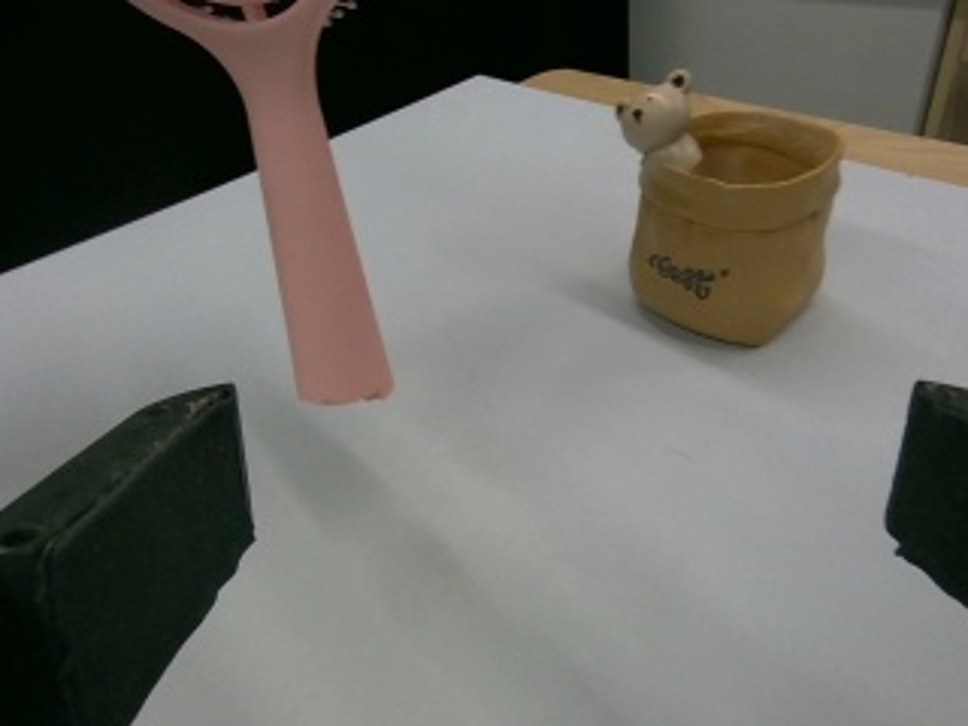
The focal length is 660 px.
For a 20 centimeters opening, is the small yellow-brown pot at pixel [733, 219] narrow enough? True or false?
True
